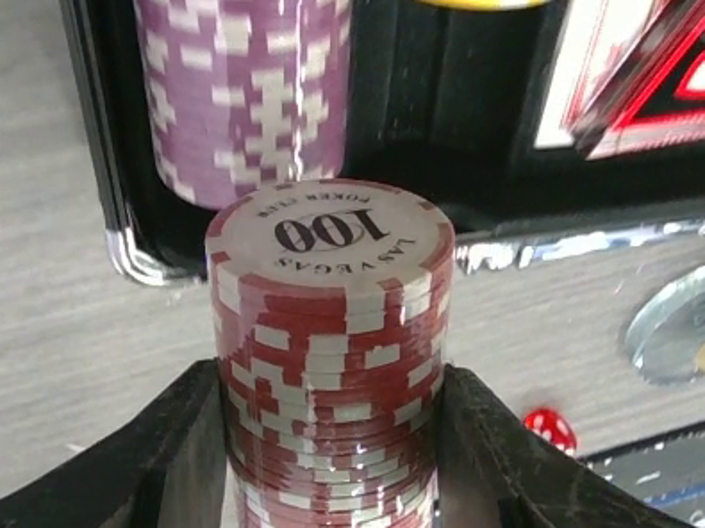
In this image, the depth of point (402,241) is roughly 114 millimeters.
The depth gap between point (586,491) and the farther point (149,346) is 160 millimeters.
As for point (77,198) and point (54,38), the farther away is point (77,198).
